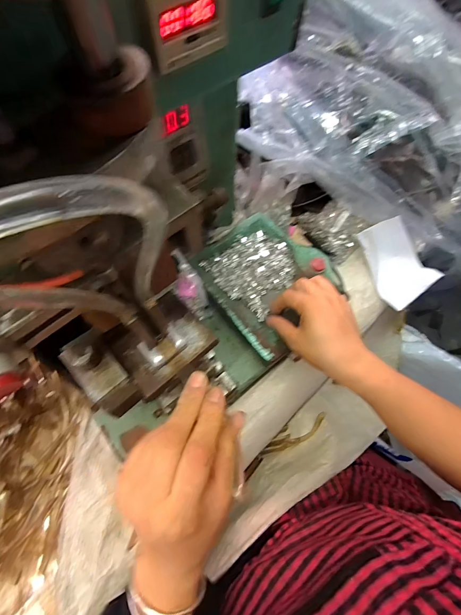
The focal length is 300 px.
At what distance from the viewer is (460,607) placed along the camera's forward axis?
17.9cm

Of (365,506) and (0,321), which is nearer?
(0,321)

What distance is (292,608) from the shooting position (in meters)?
0.226

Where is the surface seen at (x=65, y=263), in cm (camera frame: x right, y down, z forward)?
(-7.9, -2.1, 14.5)

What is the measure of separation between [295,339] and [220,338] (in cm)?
11.6

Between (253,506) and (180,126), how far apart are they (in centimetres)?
46.0

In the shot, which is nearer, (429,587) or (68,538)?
(429,587)

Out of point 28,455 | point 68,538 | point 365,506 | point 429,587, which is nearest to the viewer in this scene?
point 429,587

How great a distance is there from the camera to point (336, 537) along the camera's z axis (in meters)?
0.275

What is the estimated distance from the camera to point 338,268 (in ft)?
1.742

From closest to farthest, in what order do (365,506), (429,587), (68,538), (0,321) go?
1. (0,321)
2. (429,587)
3. (365,506)
4. (68,538)

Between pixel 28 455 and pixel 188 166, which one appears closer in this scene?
pixel 188 166

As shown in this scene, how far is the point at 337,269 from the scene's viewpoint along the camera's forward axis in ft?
1.741

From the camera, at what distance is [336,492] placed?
386 millimetres

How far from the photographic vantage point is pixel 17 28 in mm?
92

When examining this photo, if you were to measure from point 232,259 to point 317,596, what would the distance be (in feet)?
1.229

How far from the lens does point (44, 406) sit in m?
0.403

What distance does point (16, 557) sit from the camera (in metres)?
0.352

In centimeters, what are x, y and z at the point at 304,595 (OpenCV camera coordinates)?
(5.6, 22.1, 23.1)

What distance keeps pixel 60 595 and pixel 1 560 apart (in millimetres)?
87

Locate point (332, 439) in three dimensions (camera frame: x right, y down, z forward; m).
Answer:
(0.164, 0.212, 0.483)

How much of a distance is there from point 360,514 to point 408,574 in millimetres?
91

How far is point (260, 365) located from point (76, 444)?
273 millimetres
